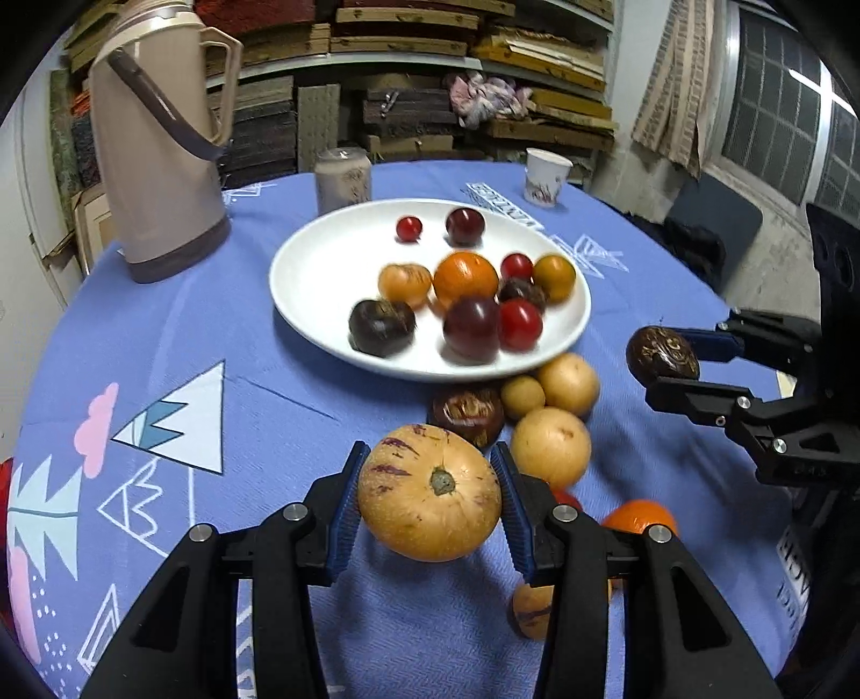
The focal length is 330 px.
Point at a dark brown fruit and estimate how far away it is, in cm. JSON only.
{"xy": [466, 415], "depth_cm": 17.3}
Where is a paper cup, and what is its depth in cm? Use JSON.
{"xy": [545, 169], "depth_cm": 40.9}
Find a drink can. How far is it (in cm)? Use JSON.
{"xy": [342, 179], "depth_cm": 29.9}
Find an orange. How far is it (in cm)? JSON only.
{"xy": [638, 516], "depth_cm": 12.2}
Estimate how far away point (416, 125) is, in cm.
107.2
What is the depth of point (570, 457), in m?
0.146
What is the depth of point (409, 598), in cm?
12.5
